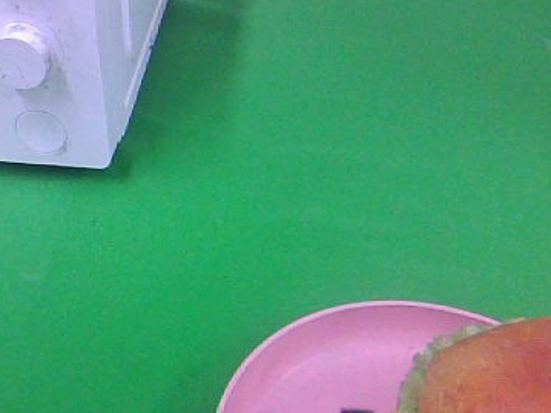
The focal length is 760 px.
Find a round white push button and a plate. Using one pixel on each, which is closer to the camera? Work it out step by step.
Round white push button: pixel (42, 129), depth: about 51.2 cm
Plate: pixel (341, 356), depth: about 42.6 cm
Comparison: 42.6 < 51.2
Closer: plate
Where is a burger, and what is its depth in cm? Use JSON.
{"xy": [533, 409], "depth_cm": 27.7}
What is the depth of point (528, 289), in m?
0.454
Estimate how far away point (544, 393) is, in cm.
28.1
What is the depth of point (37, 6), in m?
0.446
